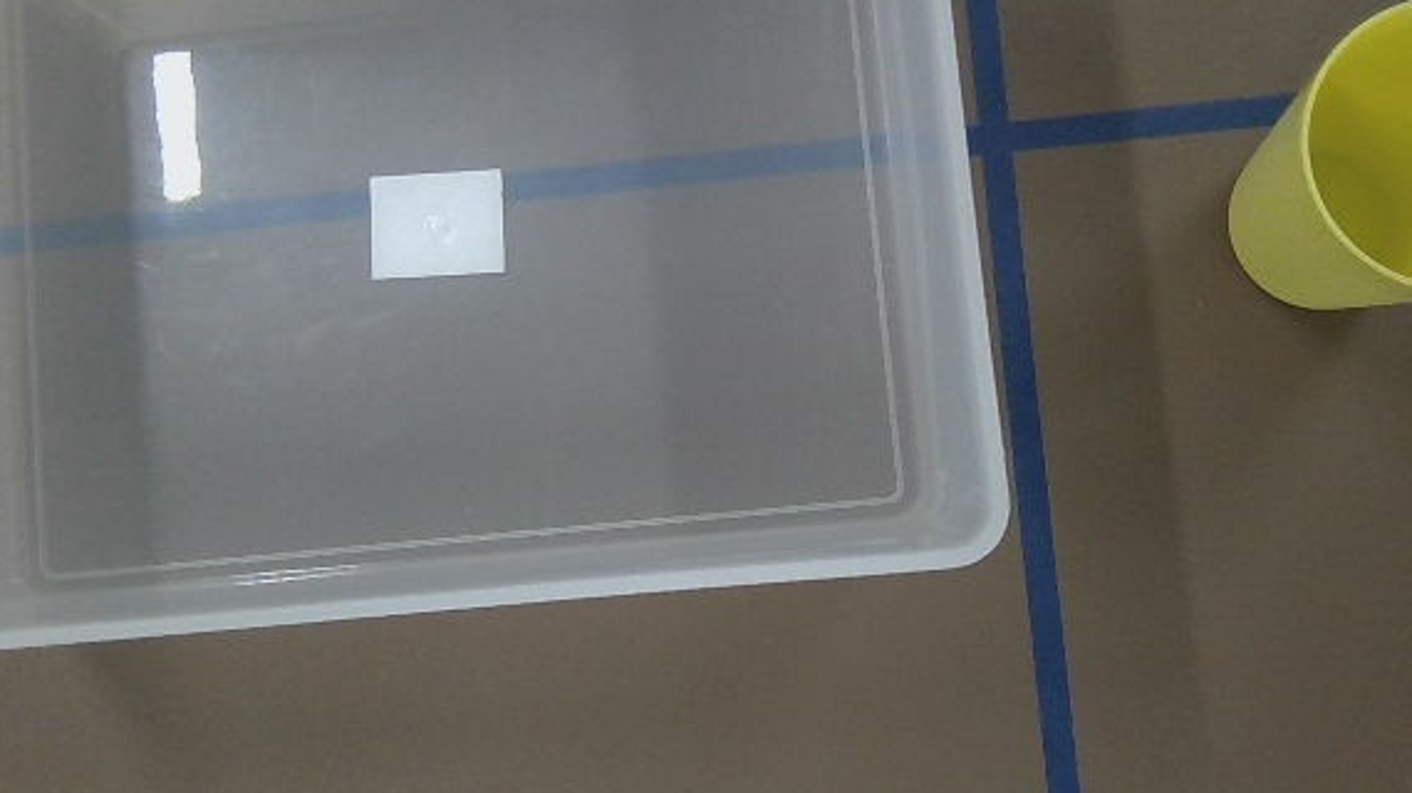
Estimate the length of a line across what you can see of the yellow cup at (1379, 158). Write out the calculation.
Physical size ≈ 7.7 cm
Edges: (1379, 16), (1379, 303)
Apparent size = 303 - 16 = 287 px
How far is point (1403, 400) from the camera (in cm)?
36.5
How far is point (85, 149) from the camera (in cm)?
39.6
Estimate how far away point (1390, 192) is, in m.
0.368
